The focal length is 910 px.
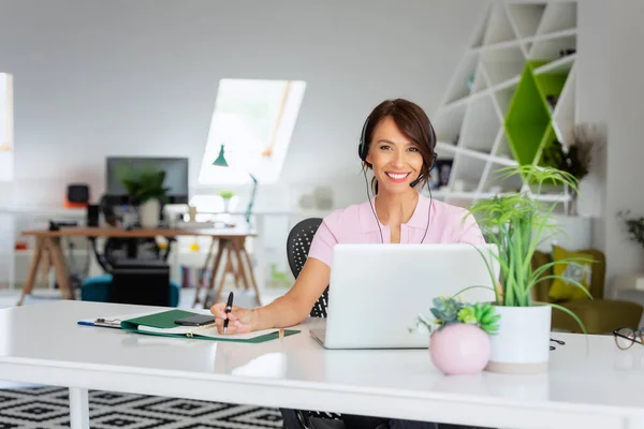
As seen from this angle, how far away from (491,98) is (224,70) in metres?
2.57

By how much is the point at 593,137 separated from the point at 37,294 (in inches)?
230

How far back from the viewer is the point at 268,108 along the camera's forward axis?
400 inches

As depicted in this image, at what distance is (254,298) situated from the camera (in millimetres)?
8594

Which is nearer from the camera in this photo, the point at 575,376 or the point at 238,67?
the point at 575,376

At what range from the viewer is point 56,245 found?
8016 millimetres

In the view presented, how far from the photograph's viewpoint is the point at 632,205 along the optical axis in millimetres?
6504

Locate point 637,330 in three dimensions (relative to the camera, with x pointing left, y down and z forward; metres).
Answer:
(-0.71, 0.26, 2.04)

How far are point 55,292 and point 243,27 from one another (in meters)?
3.52

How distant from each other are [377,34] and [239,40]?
1.27m

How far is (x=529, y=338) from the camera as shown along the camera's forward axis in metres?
1.63

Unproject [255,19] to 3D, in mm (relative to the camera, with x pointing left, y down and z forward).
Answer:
(598, -1766, 8258)

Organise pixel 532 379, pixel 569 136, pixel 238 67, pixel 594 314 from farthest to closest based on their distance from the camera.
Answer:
1. pixel 238 67
2. pixel 569 136
3. pixel 594 314
4. pixel 532 379

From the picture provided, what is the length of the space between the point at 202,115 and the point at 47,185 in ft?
6.51

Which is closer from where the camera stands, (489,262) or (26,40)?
(489,262)

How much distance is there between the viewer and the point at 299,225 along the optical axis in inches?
107

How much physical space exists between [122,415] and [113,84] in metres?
5.51

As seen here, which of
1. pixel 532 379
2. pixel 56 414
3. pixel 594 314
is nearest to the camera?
pixel 532 379

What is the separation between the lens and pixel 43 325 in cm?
217

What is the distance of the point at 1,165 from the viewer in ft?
32.7

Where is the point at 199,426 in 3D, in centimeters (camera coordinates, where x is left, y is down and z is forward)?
(52, 90, 387)

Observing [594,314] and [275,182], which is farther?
[275,182]

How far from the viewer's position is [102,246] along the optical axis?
978 cm
